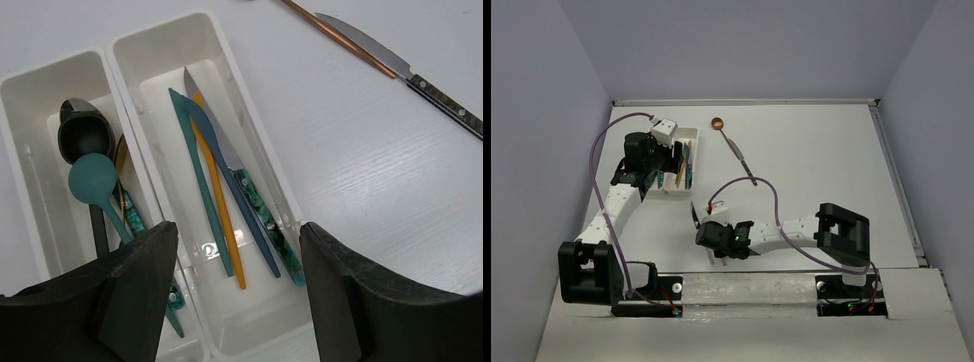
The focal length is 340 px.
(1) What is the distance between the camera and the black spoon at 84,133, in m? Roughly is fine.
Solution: 0.30 metres.
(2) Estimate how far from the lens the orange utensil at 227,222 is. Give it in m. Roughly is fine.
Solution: 0.30 metres.
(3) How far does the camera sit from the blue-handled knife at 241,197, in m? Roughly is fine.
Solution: 0.30 metres.
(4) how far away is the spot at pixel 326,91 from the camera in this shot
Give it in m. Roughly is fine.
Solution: 0.33 metres.
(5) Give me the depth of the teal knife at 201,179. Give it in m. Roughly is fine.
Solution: 0.31 metres.
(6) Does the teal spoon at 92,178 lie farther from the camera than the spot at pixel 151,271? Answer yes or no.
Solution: Yes.
